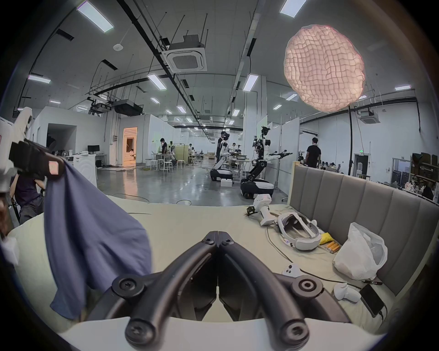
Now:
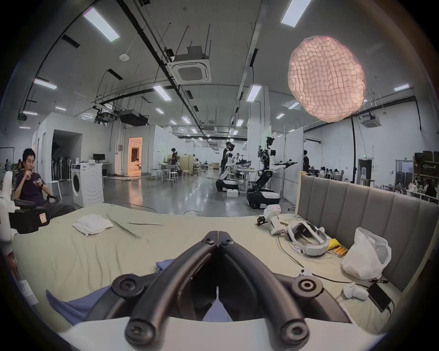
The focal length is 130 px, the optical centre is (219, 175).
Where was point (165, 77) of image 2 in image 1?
[160, 66]
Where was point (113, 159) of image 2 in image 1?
[107, 150]
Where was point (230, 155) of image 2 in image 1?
[225, 144]
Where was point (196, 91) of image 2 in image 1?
[192, 80]
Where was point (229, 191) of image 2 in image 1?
[223, 181]
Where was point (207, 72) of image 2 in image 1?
[202, 60]
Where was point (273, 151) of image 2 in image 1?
[268, 141]
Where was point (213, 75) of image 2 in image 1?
[209, 63]
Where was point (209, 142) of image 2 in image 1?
[204, 131]
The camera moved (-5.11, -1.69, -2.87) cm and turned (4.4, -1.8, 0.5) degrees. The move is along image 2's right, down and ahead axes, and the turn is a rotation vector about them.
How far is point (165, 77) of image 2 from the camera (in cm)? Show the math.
Match in image 1: (160, 66)
Lens distortion: too large to triangulate
Depth by eye: about 364.3 cm
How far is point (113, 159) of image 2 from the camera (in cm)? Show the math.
Match in image 1: (107, 150)
Lens distortion: too large to triangulate
Depth by eye: about 547.9 cm
